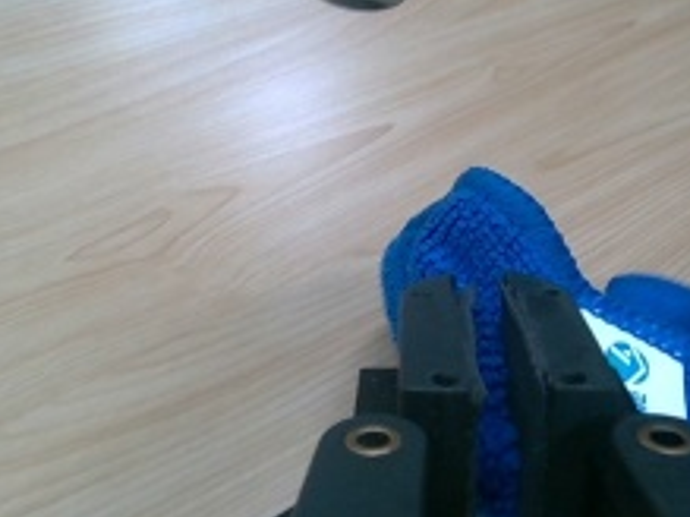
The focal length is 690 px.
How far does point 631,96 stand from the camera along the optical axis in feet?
1.028

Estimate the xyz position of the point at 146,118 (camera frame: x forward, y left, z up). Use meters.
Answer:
(0.279, 0.077, 0.055)

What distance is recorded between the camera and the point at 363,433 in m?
0.073

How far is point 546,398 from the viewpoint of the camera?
0.078 m

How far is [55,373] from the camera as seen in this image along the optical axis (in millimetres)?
197

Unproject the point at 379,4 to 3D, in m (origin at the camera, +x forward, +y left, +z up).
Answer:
(0.356, -0.019, 0.129)

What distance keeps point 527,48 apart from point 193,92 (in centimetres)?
16.2

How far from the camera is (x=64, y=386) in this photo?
19.4 cm

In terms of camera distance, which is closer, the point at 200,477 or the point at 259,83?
the point at 200,477

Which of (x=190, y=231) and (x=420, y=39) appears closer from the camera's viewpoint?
(x=190, y=231)

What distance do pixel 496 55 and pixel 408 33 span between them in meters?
0.044

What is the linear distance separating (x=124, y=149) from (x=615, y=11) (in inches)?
10.72

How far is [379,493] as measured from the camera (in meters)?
0.063

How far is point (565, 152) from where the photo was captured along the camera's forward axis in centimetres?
28.0

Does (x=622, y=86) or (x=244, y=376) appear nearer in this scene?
(x=244, y=376)

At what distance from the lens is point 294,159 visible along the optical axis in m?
0.266

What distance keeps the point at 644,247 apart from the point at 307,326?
0.421ft
